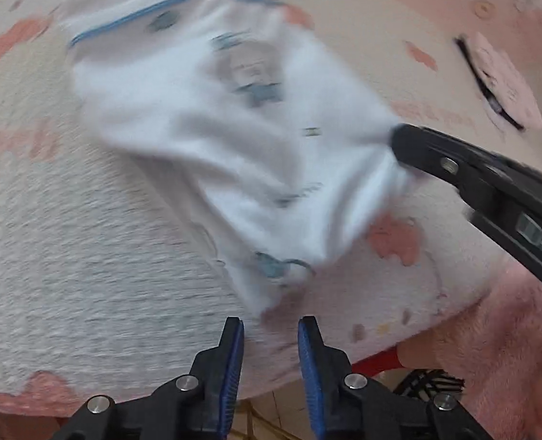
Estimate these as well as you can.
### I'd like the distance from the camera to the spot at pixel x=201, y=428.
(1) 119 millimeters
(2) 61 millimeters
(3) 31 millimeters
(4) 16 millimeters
2

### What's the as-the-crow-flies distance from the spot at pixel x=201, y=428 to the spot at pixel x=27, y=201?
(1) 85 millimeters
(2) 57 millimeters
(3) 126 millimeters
3

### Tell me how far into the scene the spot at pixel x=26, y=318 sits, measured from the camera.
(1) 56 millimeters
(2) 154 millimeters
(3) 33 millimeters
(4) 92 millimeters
4

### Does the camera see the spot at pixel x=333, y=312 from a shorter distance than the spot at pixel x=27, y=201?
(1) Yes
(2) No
2

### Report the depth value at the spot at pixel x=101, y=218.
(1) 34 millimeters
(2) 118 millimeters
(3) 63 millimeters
2

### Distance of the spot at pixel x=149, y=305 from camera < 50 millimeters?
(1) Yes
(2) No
2

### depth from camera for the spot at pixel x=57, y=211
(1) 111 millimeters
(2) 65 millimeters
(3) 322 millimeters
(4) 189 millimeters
1

